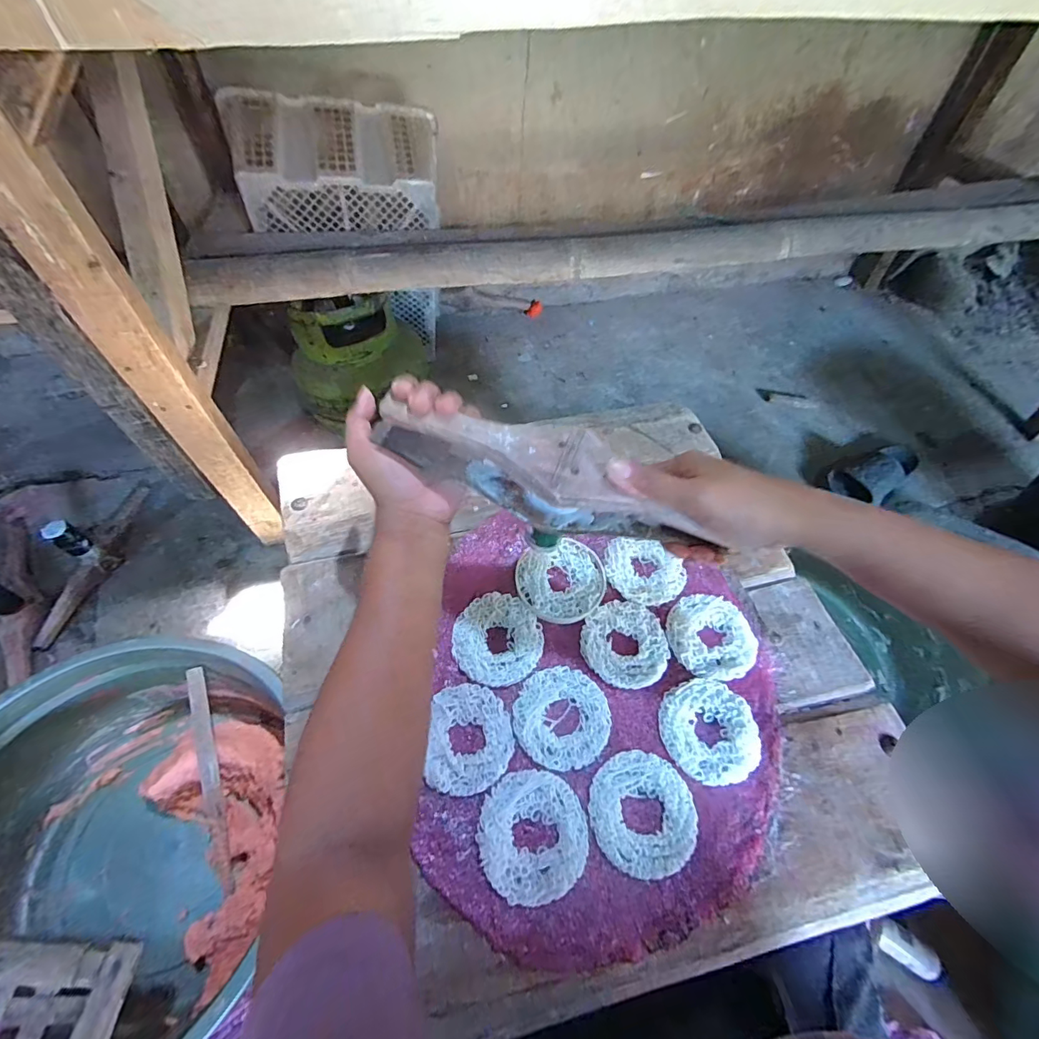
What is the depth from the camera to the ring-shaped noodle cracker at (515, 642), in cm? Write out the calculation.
Edges: (497, 592), (497, 688)
True span parallel to the image plane: about 8.7 cm
Span in pixels = 688 - 592 = 96 px
Focal length: about 470 px
Distance from the camera = focal length * true span / span in pixels = 470 * 8.7 / 96 = 42.6 cm
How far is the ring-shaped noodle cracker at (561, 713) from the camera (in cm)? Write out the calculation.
Edges: (561, 666), (561, 773)
True span parallel to the image plane: about 9.0 cm
Span in pixels = 773 - 666 = 107 px
Distance from the camera = focal length * true span / span in pixels = 470 * 9.0 / 107 = 39.5 cm
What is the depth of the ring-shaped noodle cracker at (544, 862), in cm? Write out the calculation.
Edges: (532, 769), (532, 908)
True span parallel to the image plane: about 10.1 cm
Span in pixels = 908 - 769 = 139 px
Distance from the camera = focal length * true span / span in pixels = 470 * 10.1 / 139 = 34.2 cm
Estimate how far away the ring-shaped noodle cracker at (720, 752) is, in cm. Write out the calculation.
Edges: (710, 680), (710, 786)
True span parallel to the image plane: about 8.9 cm
Span in pixels = 786 - 680 = 106 px
Distance from the camera = focal length * true span / span in pixels = 470 * 8.9 / 106 = 39.5 cm
